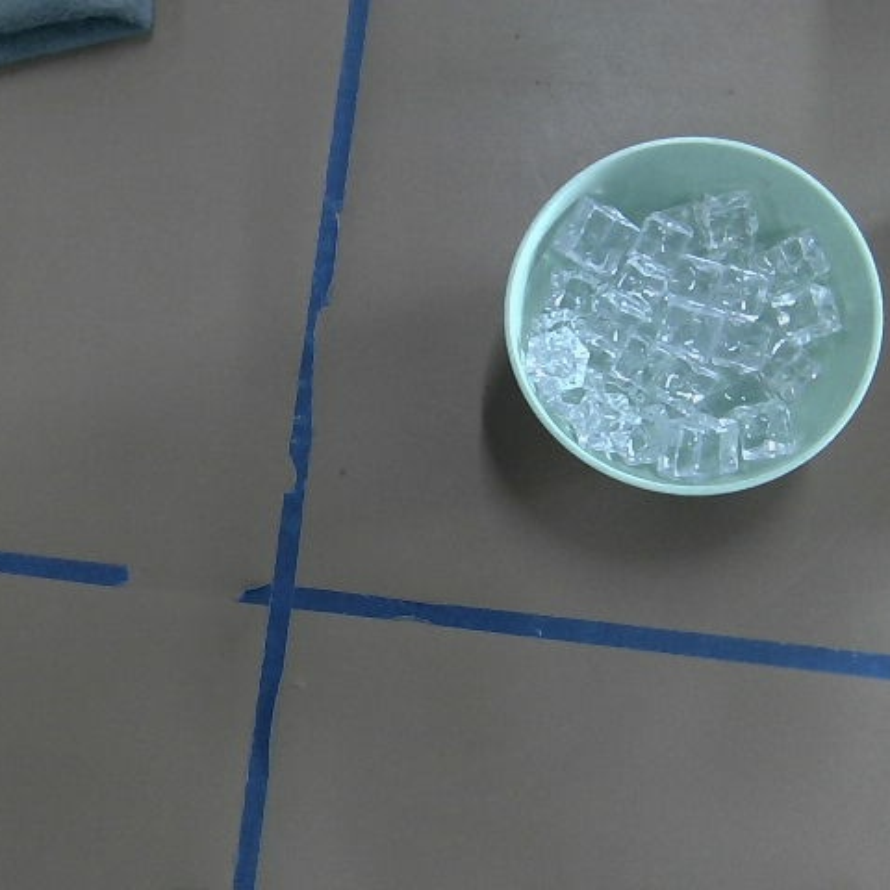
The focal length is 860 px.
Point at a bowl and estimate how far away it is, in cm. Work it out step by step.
Location: (648, 177)
Edges: (505, 316), (881, 316)
Size in pixels = 881 - 505 = 376 px
Real size ≈ 13.7 cm
Depth = focal length × real size / size in pixels = 860 × 13.7 / 376 = 31.3 cm
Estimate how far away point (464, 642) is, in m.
0.370
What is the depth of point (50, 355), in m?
0.406
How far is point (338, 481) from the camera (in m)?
0.384
